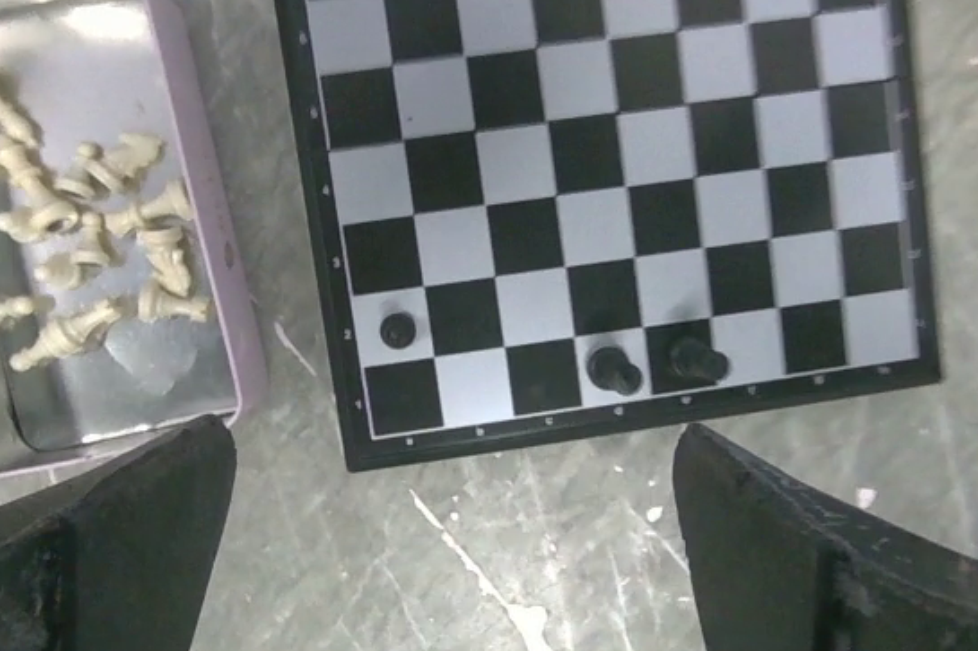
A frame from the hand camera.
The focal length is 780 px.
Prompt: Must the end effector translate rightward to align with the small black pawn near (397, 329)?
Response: No

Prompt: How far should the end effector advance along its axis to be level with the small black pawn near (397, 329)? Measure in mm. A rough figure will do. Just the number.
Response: 137

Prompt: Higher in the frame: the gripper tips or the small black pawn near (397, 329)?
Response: The small black pawn near (397, 329)

